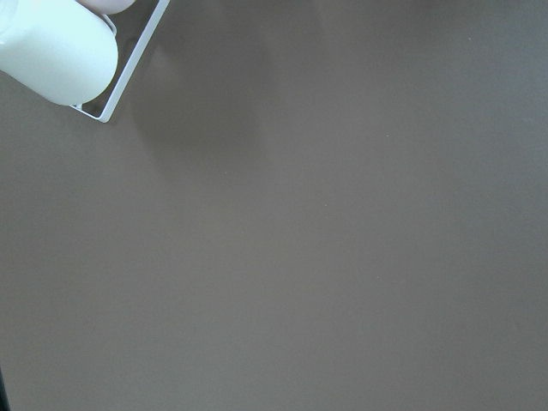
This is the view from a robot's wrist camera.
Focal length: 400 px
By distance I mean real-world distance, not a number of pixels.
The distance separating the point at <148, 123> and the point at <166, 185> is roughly 6.1 cm.
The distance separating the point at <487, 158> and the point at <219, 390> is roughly 32.7 cm.
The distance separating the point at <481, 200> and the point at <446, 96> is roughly 10.1 cm.
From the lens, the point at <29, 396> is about 37.4 cm away.
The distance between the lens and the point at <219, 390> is 36.8 cm.
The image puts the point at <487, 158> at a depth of 36.6 cm.
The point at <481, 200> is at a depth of 36.5 cm.
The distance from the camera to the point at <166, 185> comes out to 37.2 cm.
